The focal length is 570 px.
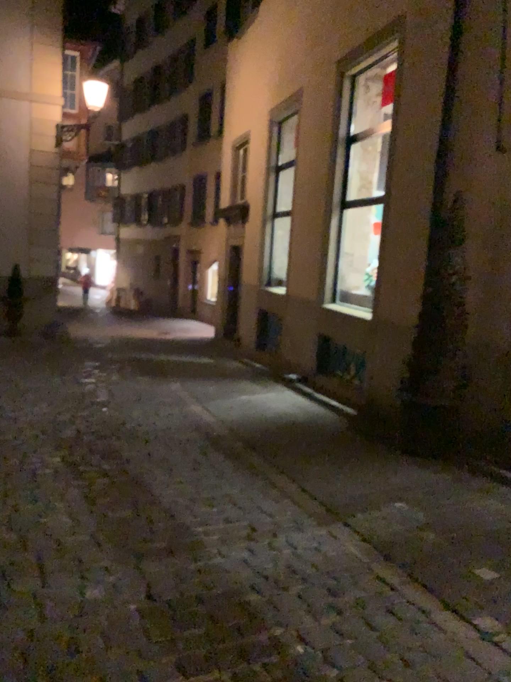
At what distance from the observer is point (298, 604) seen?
251 cm

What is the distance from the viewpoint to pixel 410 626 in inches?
95.3

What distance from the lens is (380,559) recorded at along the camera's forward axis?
2992 millimetres

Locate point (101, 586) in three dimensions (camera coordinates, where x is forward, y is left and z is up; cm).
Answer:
(250, 67, -111)

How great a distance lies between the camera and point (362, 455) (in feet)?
15.5

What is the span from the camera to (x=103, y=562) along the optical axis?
107 inches

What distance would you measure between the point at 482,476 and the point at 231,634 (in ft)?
8.77

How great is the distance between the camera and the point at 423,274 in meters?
4.78

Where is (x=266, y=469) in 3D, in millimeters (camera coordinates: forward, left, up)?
(4363, -89, -1035)

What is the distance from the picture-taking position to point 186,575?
105 inches

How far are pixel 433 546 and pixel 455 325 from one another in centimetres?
212

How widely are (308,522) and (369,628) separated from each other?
41.9 inches

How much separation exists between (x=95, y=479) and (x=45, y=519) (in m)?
0.68

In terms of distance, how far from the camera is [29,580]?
249 centimetres

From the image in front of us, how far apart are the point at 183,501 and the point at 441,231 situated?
2945 millimetres

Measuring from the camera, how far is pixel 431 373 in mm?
4754

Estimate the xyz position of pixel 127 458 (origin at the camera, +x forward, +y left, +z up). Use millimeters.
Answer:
(4293, 954, -938)
